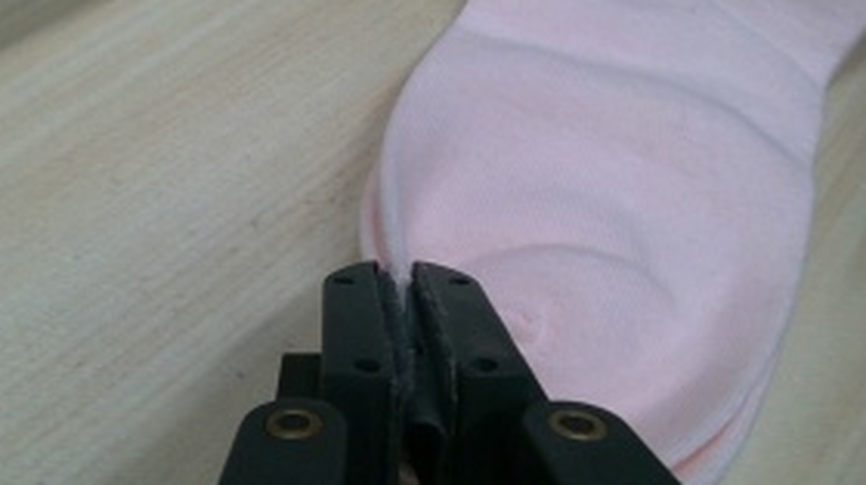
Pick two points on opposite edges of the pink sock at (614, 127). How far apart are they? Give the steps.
True size ≈ 8.6 cm
Edges: (429, 56), (810, 202)
Size in pixels = √((810 - 429)² + (202 - 56)²) = 408 px
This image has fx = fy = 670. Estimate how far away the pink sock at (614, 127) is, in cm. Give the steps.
Depth = focal length × true size / size in pixels = 670 × 8.6 / 408 = 14.1 cm
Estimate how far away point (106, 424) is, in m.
0.105
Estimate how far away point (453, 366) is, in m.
0.076
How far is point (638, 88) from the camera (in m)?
0.155
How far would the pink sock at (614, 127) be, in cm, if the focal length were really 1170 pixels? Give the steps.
Depth = focal length × true size / size in pixels = 1170 × 8.6 / 408 = 24.7 cm
